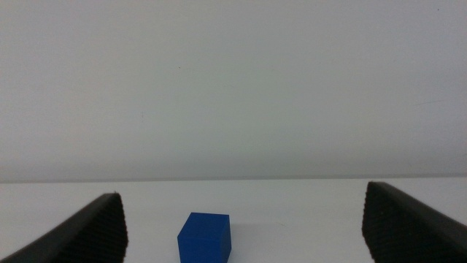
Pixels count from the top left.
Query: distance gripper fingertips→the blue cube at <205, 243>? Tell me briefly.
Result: Measured at the fingertips, my distance to the blue cube at <205, 243> is 27.3 centimeters.
